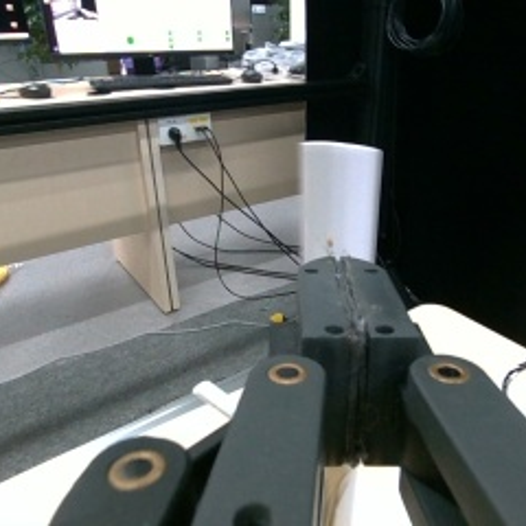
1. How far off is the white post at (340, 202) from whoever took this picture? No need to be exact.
5 in
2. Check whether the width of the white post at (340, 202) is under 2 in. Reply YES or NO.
YES
